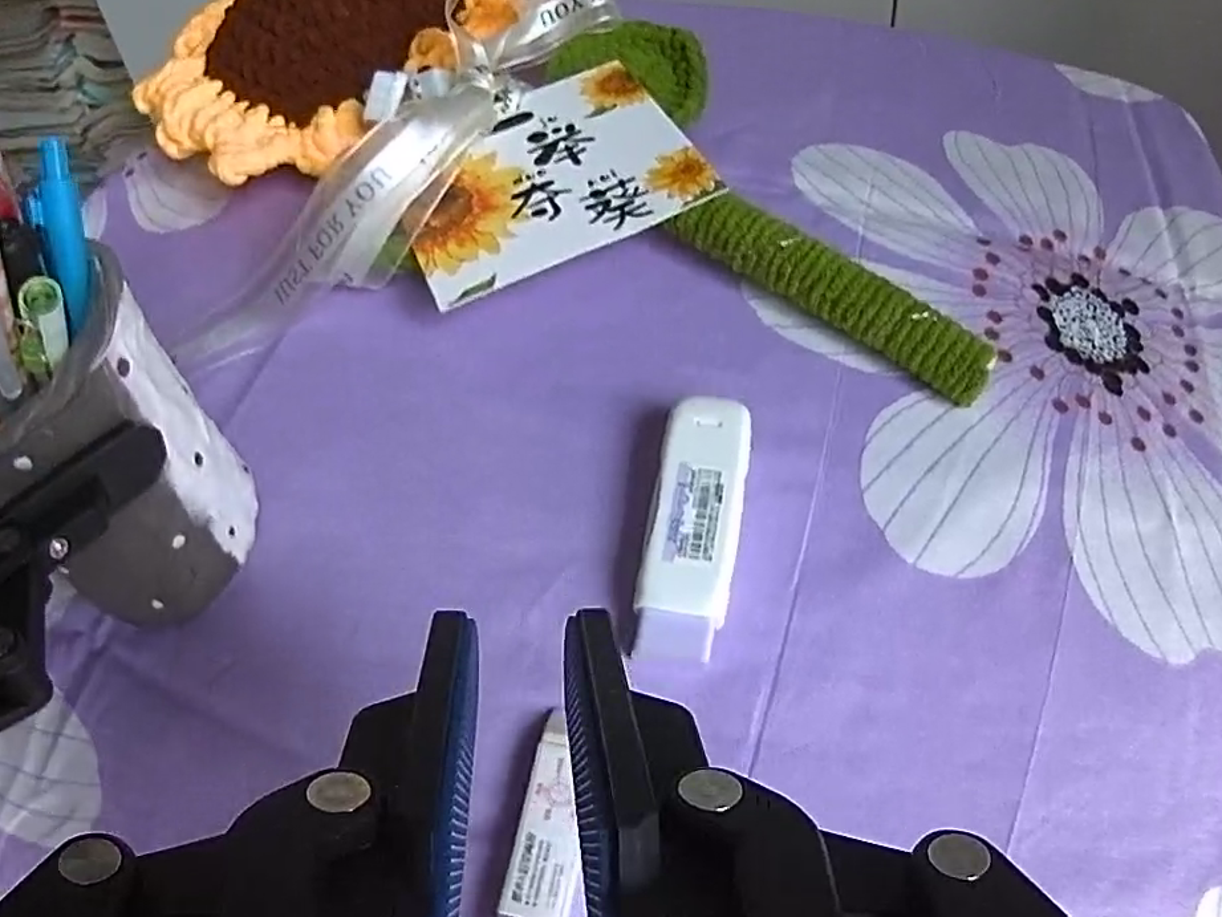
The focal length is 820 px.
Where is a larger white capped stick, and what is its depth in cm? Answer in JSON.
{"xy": [689, 523], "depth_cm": 21.2}
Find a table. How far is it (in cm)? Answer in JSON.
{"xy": [925, 709], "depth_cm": 18.6}
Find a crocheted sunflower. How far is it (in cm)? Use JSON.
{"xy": [329, 33], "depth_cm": 32.4}
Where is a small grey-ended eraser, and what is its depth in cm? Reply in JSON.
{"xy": [540, 839], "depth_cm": 18.2}
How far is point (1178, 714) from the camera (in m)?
0.165
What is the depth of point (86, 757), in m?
0.208
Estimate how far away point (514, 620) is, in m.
0.221
